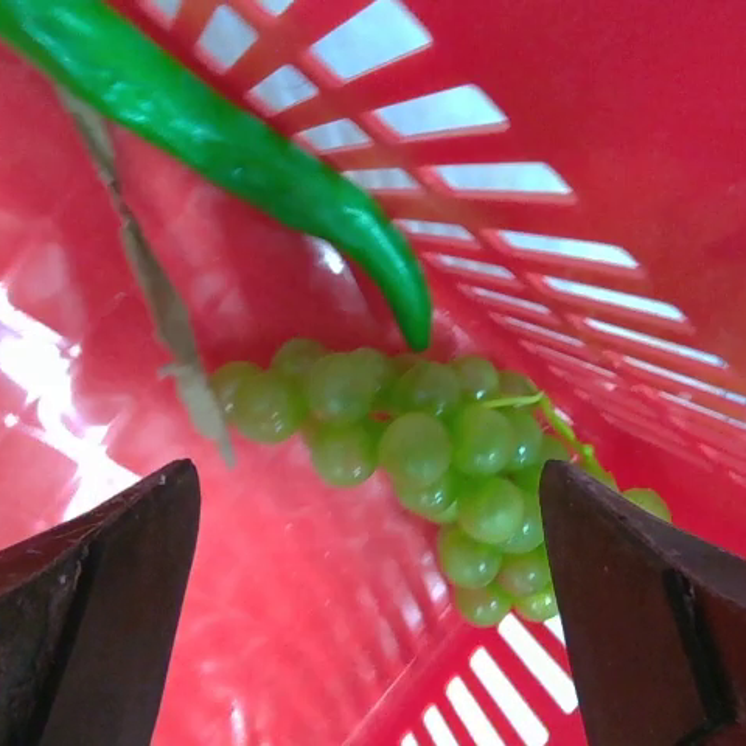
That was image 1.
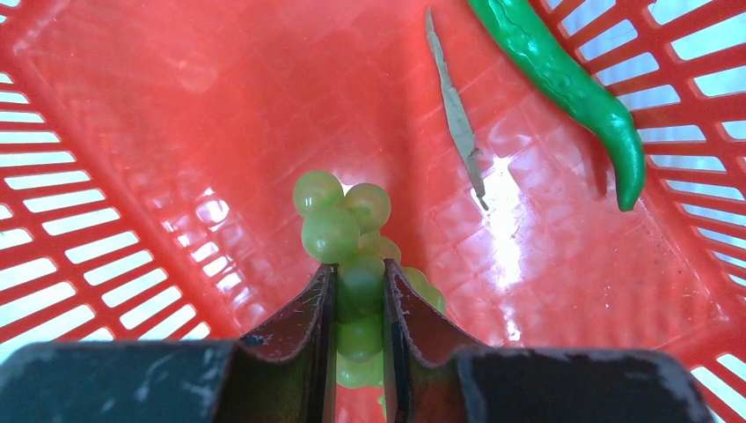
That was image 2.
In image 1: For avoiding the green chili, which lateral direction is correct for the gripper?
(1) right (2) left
1
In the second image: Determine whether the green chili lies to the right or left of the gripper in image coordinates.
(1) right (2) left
1
